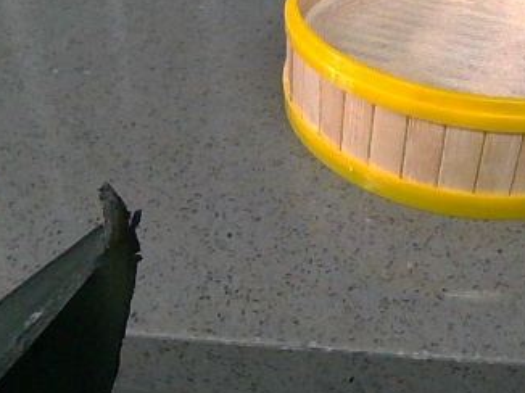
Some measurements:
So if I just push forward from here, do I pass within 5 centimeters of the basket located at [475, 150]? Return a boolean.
false
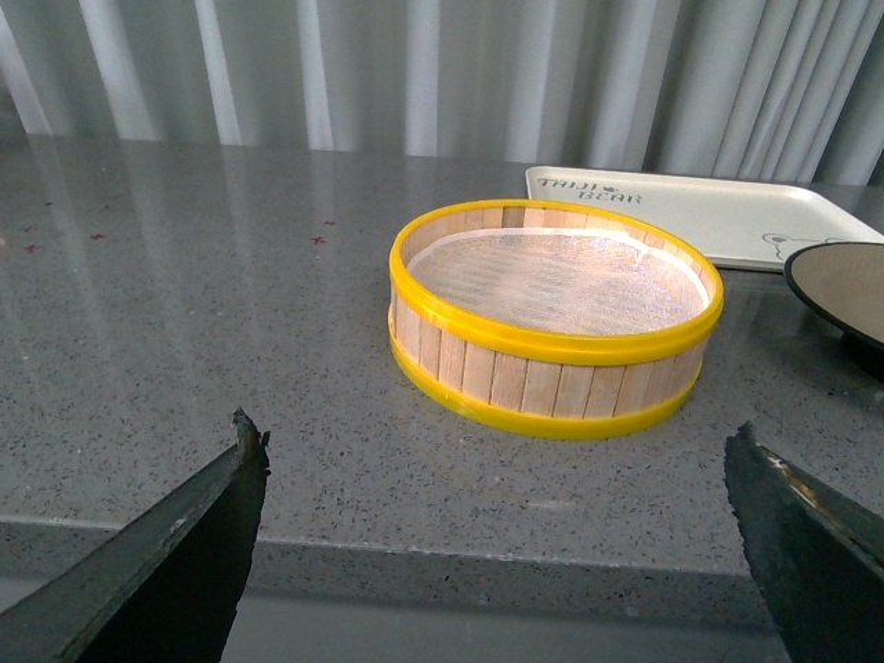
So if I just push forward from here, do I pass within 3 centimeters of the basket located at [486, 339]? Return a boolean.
false
